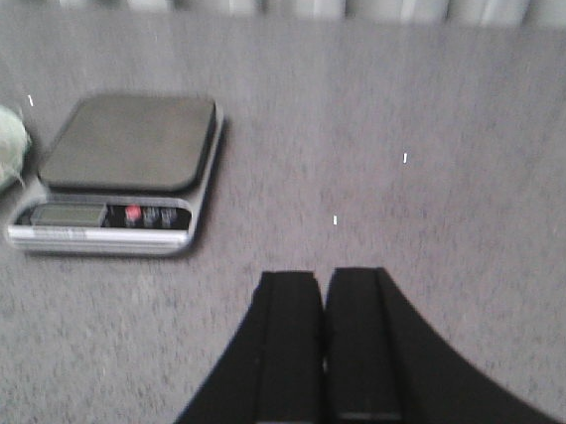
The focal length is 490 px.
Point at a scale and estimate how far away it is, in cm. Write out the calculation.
Pixel: (118, 188)
Endpoints: (38, 172), (208, 178)
Size in the image = √((208 − 38)² + (178 − 172)²) = 170 px
Real size ≈ 14.2 cm
Distance from the camera = focal length × real size ÷ size in the image = 490 × 14.2 ÷ 170 = 40.9 cm
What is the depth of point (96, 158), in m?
0.437
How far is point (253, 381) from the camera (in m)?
0.075
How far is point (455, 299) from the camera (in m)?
0.388
